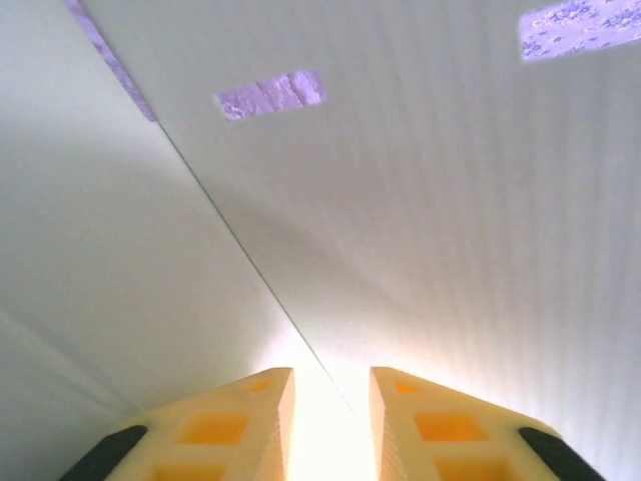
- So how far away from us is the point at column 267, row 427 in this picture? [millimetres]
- 64 millimetres
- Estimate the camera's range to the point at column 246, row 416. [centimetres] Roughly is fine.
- 7 centimetres
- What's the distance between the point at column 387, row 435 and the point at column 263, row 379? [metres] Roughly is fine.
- 0.03 metres
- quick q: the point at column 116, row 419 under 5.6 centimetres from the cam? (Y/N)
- N
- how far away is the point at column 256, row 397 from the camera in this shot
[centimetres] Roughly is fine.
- 7 centimetres
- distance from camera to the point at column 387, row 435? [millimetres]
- 68 millimetres
